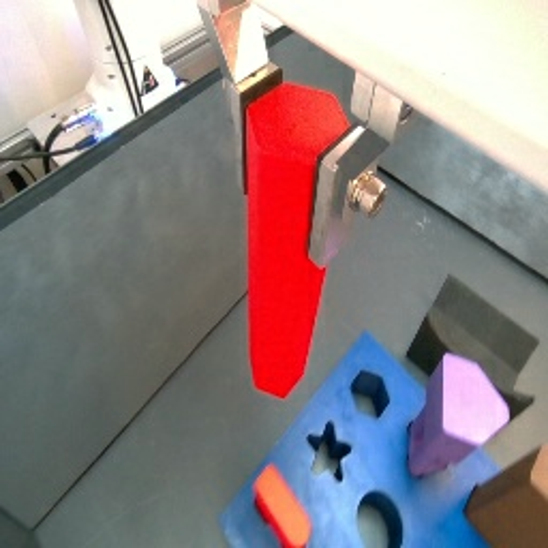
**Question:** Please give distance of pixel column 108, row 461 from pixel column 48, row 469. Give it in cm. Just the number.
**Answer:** 5.9

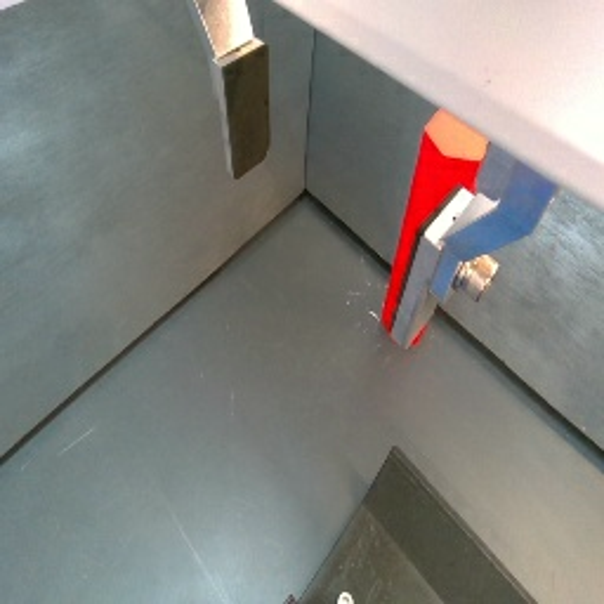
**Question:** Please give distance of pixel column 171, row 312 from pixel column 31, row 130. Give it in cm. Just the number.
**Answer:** 15.1

